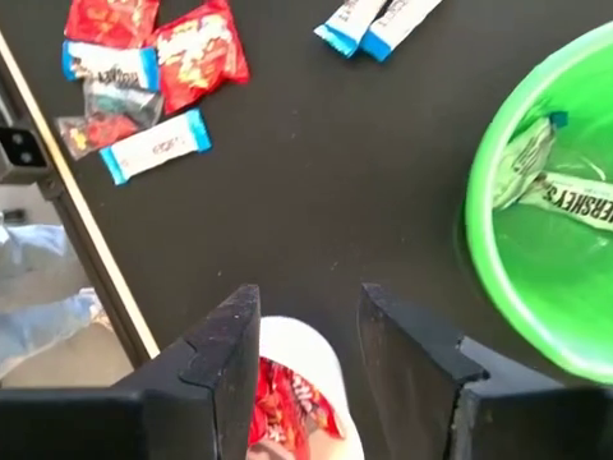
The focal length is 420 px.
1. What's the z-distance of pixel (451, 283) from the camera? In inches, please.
13.0 inches
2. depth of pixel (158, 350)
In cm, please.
37.2 centimetres
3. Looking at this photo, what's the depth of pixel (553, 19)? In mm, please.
306 millimetres
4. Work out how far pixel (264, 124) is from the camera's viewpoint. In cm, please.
34.1 centimetres
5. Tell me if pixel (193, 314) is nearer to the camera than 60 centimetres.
yes
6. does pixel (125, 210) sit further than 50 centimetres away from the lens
no
